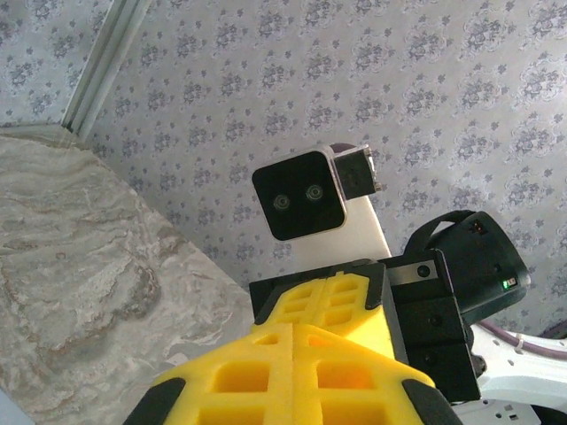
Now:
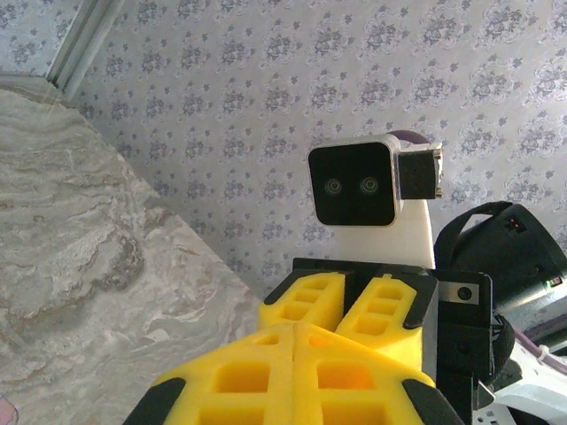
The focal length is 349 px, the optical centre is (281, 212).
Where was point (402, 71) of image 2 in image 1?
[392, 87]
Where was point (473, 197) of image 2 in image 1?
[475, 201]
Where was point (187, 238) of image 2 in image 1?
[201, 264]
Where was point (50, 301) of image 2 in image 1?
[74, 333]
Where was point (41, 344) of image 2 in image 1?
[68, 374]
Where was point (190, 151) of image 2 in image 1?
[198, 180]
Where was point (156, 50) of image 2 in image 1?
[160, 89]
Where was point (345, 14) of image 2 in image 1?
[332, 40]
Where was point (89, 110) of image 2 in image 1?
[101, 149]
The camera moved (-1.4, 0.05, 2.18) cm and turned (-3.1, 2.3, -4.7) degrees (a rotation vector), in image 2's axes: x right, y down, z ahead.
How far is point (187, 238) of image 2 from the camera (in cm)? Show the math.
In image 1: (201, 264)
Lens distortion: small
Corrected for the turn = (201, 264) rotated by (3.1, -2.3, 4.7) degrees = (183, 238)
Parallax in x = 183 - 187 = -4 px, too small to triangulate
Estimated depth ~ 67.3 cm
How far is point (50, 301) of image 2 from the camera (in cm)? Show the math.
In image 1: (74, 333)
Lens distortion: small
Corrected for the turn = (74, 333) rotated by (3.1, -2.3, 4.7) degrees = (49, 297)
Parallax in y = 297 - 301 = -4 px, too small to triangulate
Estimated depth ~ 42.7 cm
